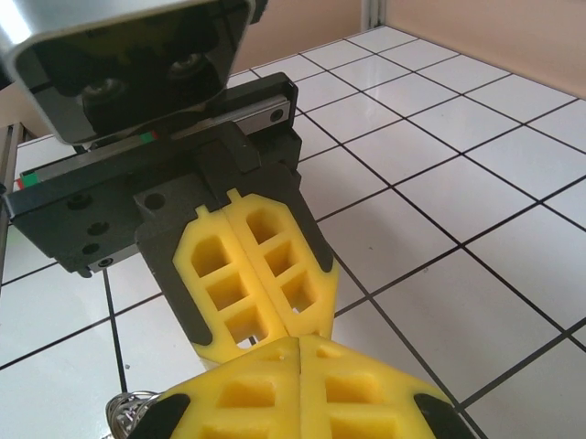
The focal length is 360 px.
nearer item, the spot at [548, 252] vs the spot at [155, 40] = the spot at [155, 40]
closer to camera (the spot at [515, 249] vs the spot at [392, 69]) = the spot at [515, 249]
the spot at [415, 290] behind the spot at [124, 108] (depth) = 0.20 meters
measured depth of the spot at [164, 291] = 0.10 meters
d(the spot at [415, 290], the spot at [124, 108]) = 0.26 meters
